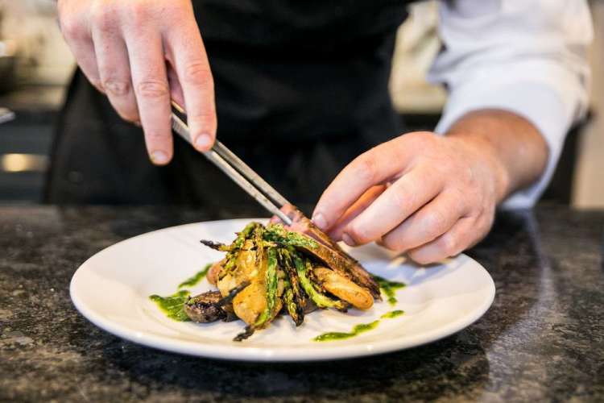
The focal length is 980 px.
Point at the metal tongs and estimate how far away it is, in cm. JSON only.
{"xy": [234, 169], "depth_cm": 73.7}
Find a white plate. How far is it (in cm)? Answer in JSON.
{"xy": [279, 342], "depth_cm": 59.7}
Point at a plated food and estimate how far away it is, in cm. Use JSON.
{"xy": [281, 276], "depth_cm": 65.1}
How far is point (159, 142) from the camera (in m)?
0.715
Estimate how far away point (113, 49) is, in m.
0.701
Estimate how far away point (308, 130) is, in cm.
97.7
